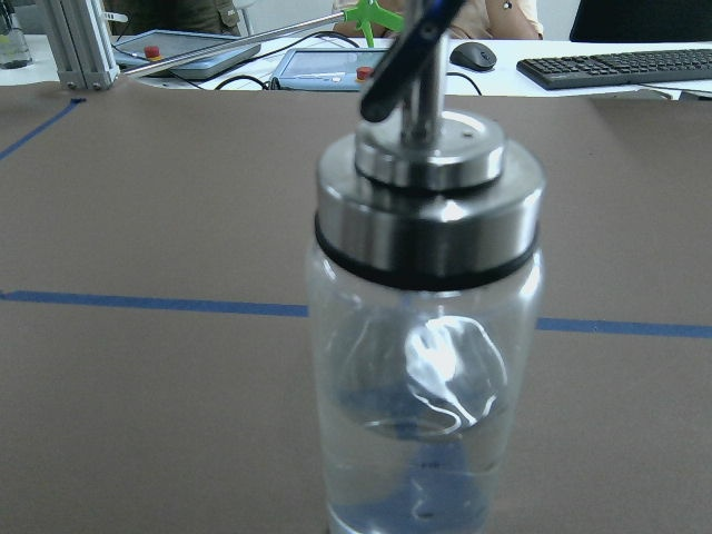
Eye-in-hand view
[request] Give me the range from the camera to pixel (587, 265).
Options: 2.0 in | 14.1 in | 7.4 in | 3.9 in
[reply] 14.1 in
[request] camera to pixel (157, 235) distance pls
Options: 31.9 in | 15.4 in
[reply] 15.4 in
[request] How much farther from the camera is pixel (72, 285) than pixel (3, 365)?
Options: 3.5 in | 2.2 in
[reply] 2.2 in
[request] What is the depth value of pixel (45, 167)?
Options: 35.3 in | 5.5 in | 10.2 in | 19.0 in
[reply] 19.0 in
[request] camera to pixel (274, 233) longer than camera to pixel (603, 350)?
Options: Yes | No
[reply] Yes
